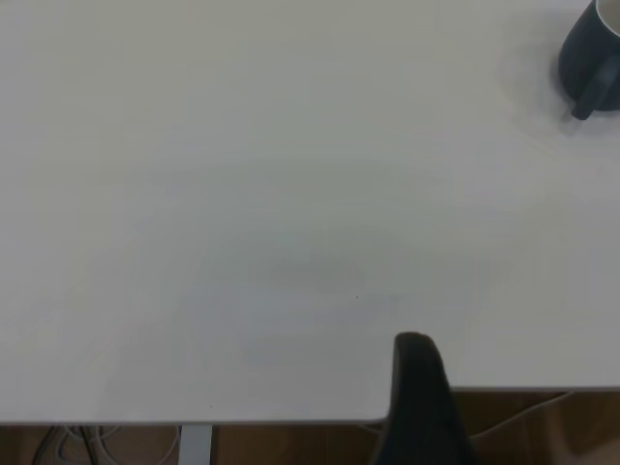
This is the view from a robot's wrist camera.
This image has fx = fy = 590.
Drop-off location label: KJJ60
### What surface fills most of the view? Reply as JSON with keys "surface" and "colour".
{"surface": "tabletop", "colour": "white"}

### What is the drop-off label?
KJJ60

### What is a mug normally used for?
It is used for drinking hot or cold drinks.

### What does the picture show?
A mostly empty white tabletop seen from above, with part of a dark mug at the top right, a dark gripper finger at the bottom, and cables on the floor below.

### What is the depth value of the grey cup seen at (x=589, y=63)?
Approximately 51.2 centimetres

### What's the spatial distance between the surface at (x=455, y=309) and the grey cup seen at (x=589, y=63)?
Approximately 24.1 centimetres

